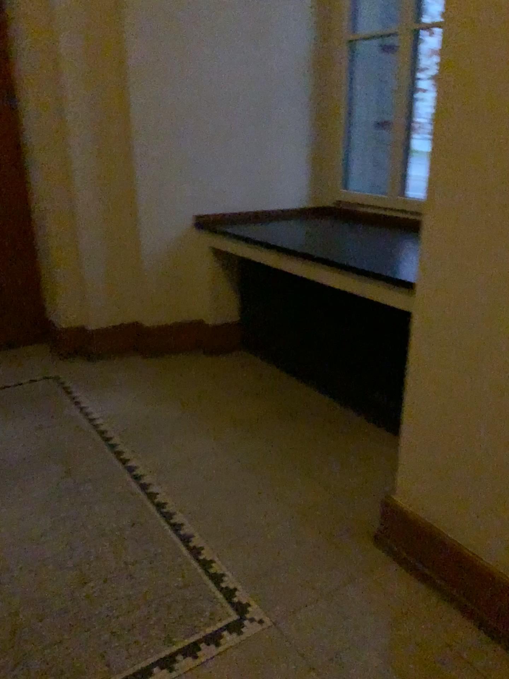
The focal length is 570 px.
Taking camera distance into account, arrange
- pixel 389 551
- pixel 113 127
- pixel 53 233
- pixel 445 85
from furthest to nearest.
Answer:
pixel 53 233 > pixel 113 127 > pixel 389 551 > pixel 445 85

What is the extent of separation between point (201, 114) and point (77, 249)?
1196mm

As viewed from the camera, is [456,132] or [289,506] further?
[289,506]

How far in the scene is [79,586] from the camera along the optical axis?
196 centimetres

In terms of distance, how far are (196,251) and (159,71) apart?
1.14 m

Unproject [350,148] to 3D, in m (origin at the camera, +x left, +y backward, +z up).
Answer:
(-0.69, -4.05, 1.31)

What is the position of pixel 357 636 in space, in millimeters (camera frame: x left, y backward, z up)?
(-328, -1778, -955)

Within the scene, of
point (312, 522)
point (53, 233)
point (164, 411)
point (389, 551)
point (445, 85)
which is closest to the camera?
point (445, 85)

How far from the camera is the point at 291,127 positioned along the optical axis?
3.89 meters

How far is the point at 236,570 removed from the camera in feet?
6.68

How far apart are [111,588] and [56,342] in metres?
2.45

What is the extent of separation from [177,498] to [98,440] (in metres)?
0.67

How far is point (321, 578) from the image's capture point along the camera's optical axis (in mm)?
2000

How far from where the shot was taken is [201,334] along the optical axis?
4004mm

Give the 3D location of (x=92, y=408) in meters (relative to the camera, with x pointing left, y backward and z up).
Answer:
(0.91, -3.21, -0.43)

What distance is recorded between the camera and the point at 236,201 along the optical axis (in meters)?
3.91

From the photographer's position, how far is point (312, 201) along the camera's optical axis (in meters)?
4.14

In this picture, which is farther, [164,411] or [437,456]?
[164,411]

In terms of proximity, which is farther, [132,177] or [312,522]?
[132,177]

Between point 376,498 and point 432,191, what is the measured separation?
1356mm

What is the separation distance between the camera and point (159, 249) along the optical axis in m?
3.78

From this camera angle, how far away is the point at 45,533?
87.1 inches

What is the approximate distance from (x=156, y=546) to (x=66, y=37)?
289cm
